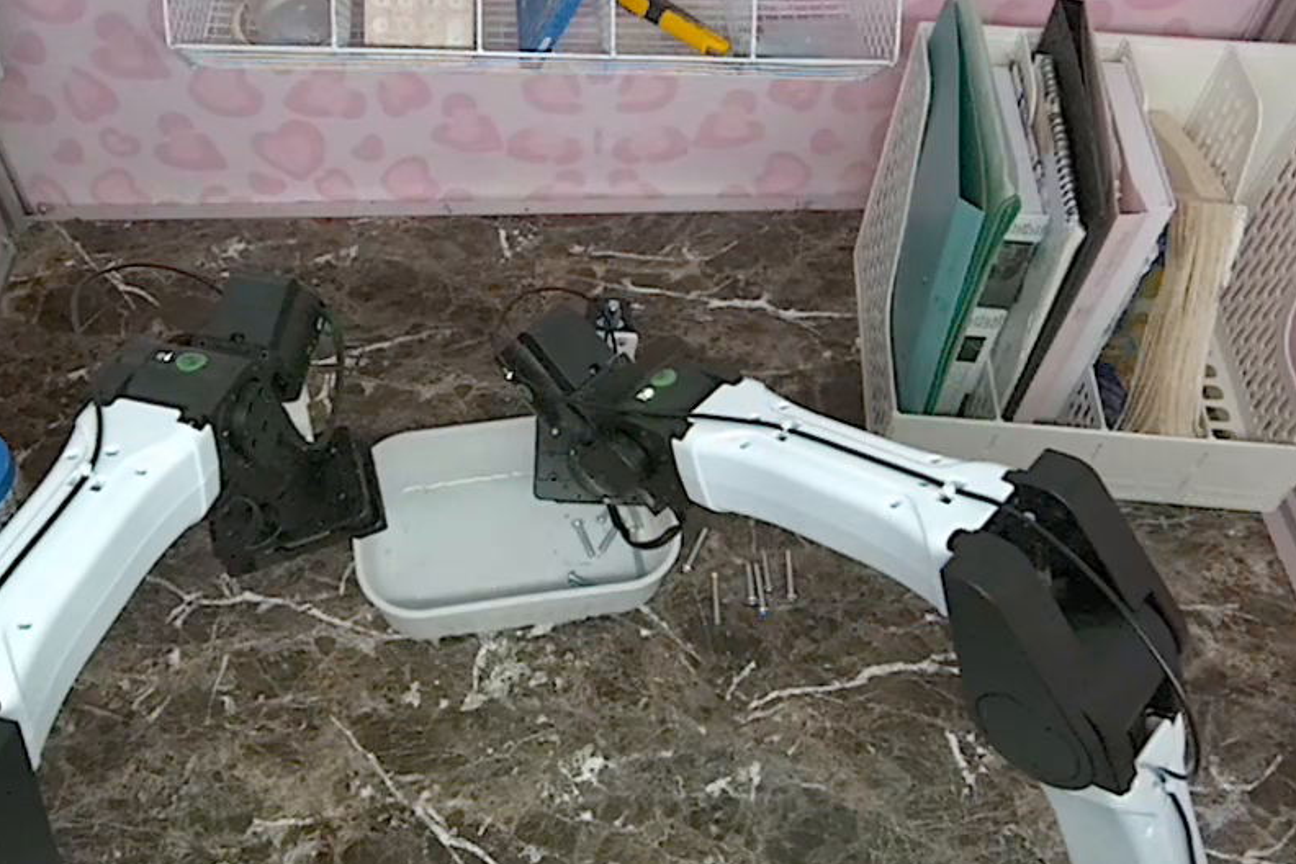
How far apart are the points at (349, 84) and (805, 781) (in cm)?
72.5
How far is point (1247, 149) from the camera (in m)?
0.939
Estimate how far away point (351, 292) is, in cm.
118.2
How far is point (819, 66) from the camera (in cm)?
99.4
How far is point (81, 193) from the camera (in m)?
1.264
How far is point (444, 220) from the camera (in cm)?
123.7
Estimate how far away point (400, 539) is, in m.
1.000
